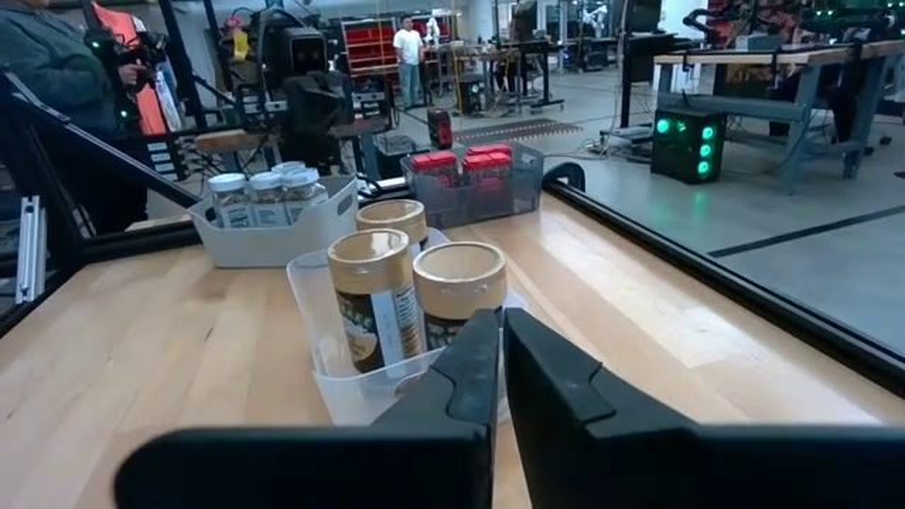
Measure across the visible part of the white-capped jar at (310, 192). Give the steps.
Physical size ≈ 5.1 cm
Endpoints: (285, 199), (324, 189)
Size in the image = √((324 − 285)² + (199 − 189)²) = 40 px
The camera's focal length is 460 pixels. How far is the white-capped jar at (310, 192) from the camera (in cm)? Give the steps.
Depth = focal length × physical size ÷ size in the image = 460 × 5.1 ÷ 40 = 58.6 cm
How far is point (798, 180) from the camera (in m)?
3.32
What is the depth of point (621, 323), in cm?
40.8
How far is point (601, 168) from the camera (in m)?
4.08
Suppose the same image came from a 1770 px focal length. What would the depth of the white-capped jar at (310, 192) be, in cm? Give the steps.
Depth = focal length × physical size ÷ size in the image = 1770 × 5.1 ÷ 40 = 225.7 cm
